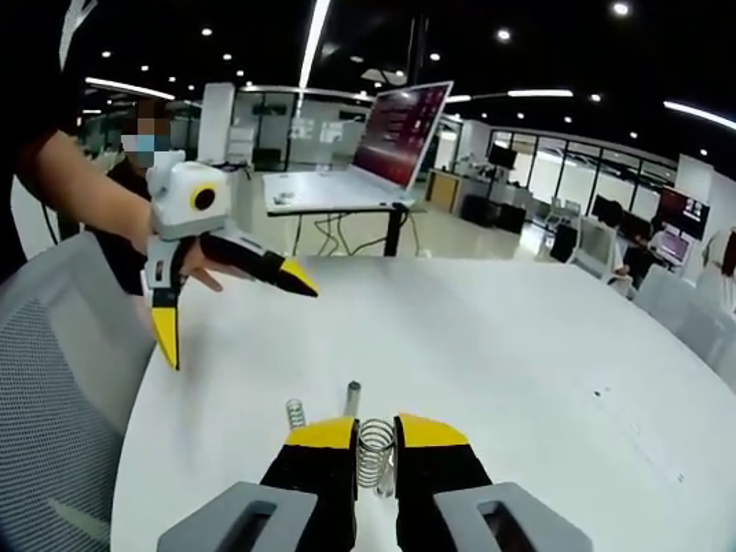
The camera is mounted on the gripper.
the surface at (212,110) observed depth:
178.2 inches.
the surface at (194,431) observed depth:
8.2 inches.
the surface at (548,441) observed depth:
9.5 inches.
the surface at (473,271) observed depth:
26.6 inches.
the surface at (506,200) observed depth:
190.7 inches.
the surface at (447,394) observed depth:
12.1 inches.
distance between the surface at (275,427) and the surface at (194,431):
3.2 inches.
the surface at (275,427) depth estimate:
9.4 inches.
